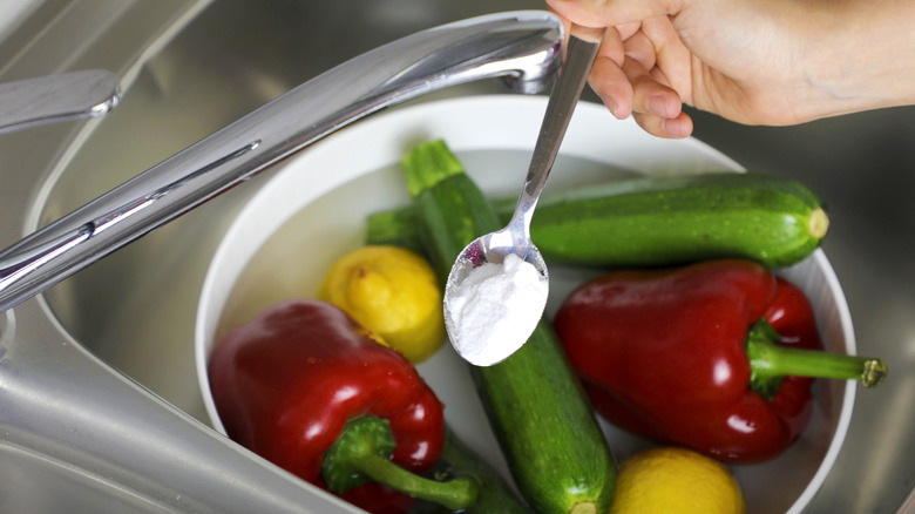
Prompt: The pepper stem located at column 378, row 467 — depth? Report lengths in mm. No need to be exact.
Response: 418

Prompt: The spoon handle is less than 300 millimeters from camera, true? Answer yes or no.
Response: No.

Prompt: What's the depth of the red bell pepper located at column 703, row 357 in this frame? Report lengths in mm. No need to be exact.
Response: 437

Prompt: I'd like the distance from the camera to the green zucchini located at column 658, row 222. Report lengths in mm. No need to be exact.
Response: 473

